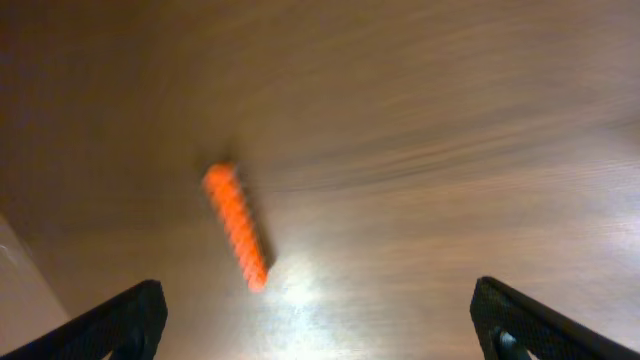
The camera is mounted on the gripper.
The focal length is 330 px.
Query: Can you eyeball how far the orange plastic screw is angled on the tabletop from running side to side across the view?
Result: 75 degrees
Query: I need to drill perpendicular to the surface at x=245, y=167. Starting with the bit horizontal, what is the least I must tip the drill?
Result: 90 degrees
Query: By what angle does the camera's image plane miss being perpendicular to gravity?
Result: 25 degrees
